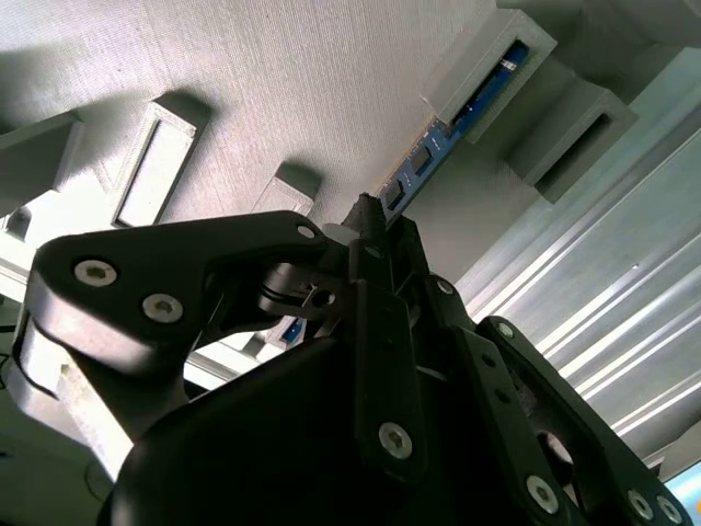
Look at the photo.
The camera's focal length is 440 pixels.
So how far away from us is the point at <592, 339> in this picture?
Close to 213 millimetres.

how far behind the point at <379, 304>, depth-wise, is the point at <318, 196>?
The gap is 73 millimetres.

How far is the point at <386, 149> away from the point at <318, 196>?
About 32 millimetres.

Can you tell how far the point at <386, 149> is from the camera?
Somewhere near 160 millimetres.

